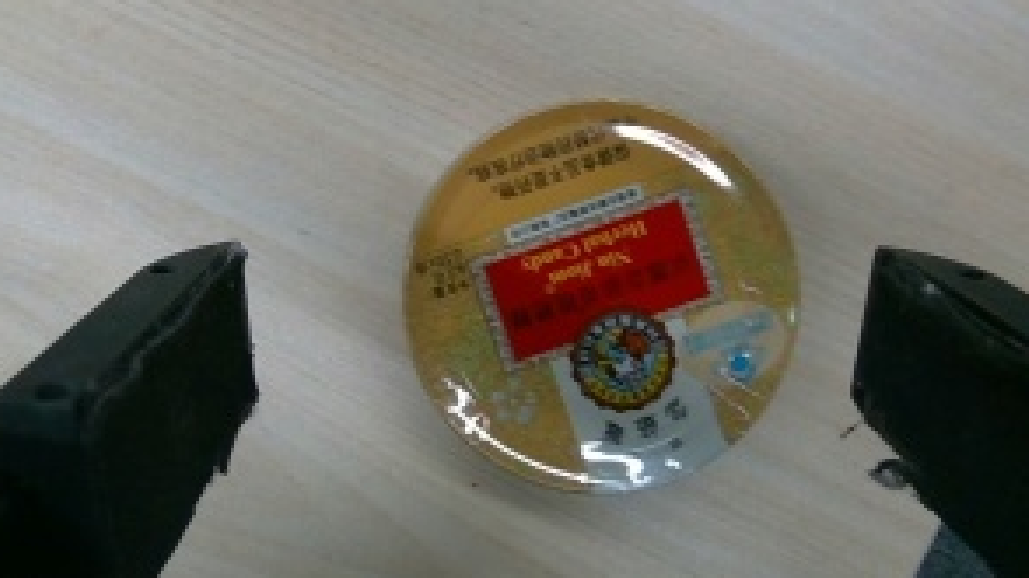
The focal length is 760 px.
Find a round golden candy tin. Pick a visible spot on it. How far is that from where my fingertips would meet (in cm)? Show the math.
Where the fingertips would meet: at (545, 282), depth ≈ 11.2 cm
Round golden candy tin: at (603, 289), depth ≈ 13.5 cm
Ahead = object depth - fingertip depth = 13.5 - 11.2 = 2.3 cm
Right of the fingertips ≈ 1.2 cm
Down from the fingertips ≈ 0.3 cm
Total distance = √(ahead² + right² + down²) = √(2.3² + 1.2² + 0.3²) = 2.6 cm
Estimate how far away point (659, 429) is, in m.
0.135
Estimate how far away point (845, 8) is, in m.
0.155
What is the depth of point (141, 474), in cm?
7.0
